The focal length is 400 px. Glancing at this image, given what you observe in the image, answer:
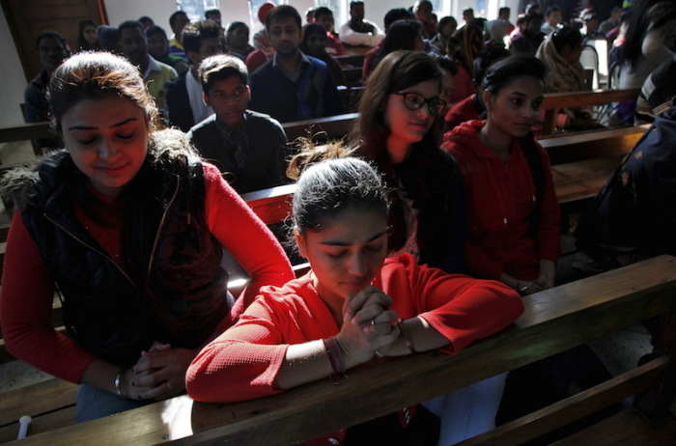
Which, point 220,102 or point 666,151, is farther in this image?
point 220,102

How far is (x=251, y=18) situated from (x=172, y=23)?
5.41 m

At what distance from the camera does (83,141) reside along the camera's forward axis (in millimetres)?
1104

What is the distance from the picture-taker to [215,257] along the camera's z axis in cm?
135

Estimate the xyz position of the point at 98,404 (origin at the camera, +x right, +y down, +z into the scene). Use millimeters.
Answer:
(-719, 548, 1212)

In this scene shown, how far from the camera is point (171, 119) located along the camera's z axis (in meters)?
2.99

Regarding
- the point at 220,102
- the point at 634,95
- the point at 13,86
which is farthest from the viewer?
the point at 13,86

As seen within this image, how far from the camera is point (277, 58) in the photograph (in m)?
3.25

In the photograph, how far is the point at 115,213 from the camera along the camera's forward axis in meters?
1.22

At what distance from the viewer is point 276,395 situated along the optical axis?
84cm

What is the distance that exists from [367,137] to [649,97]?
89.9 inches

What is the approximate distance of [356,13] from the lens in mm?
7727

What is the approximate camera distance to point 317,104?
337cm

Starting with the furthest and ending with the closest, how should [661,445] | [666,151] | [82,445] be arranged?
[666,151], [661,445], [82,445]

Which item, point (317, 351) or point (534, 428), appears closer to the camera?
point (317, 351)

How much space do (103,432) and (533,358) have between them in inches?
40.4

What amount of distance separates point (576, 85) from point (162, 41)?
16.2 ft

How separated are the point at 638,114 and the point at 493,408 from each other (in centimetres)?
308

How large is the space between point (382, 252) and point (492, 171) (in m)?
1.09

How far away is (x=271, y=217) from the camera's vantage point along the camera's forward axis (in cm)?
186

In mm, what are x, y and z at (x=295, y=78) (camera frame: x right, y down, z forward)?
(-343, -1179, 3289)

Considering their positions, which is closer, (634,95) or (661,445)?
(661,445)

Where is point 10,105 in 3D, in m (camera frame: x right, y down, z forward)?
(-5.51, -1.97, 6.78)
